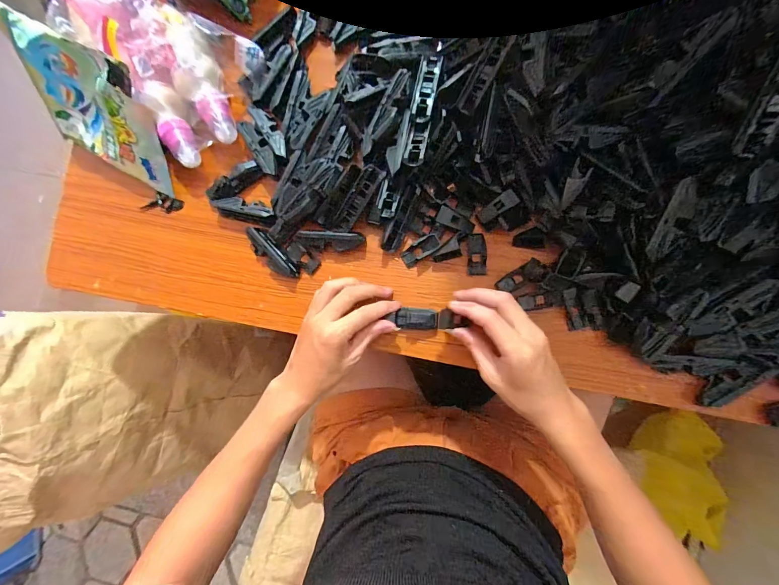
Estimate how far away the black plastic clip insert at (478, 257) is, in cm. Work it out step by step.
Opposite edges: (476, 233), (477, 275)
Real size ≈ 4.3 cm
Size in pixels = √((477 − 476)² + (275 − 233)²) = 42 px
Focal length ≈ 350 px
Depth = focal length × real size ÷ size in pixels = 350 × 4.3 ÷ 42 = 35.8 cm
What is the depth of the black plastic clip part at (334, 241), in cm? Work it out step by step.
Opposite edges: (293, 239), (365, 242)
Real size ≈ 7.7 cm
Size in pixels = √((365 − 293)² + (242 − 239)²) = 72 px
Depth = focal length × real size ÷ size in pixels = 350 × 7.7 ÷ 72 = 37.4 cm
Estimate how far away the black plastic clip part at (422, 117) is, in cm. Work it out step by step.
Opposite edges: (432, 55), (411, 166)
Real size ≈ 10.5 cm
Size in pixels = √((432 − 411)² + (166 − 55)²) = 113 px
Depth = focal length × real size ÷ size in pixels = 350 × 10.5 ÷ 113 = 32.5 cm
